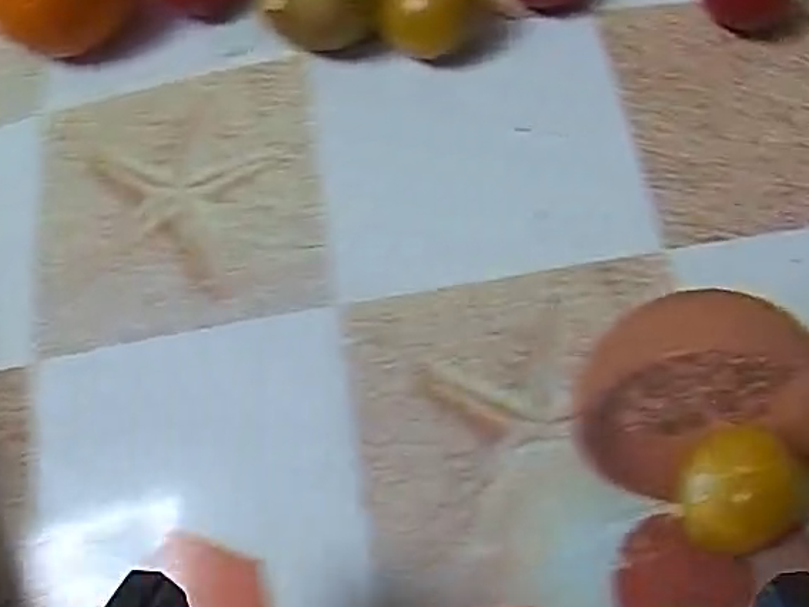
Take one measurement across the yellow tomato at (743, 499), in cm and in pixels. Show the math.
Actual size ≈ 2.3 cm
Endpoints: (743, 422), (743, 557)
Apparent size = 557 - 422 = 135 px
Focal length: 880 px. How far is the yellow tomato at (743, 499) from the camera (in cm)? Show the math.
Distance from the camera = focal length × actual size / apparent size = 880 × 2.3 / 135 = 15.0 cm
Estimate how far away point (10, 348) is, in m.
0.169
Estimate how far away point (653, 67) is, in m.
0.187
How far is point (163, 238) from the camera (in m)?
0.176
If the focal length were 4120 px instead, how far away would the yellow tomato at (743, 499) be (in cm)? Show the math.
Distance from the camera = focal length × actual size / apparent size = 4120 × 2.3 / 135 = 70.2 cm
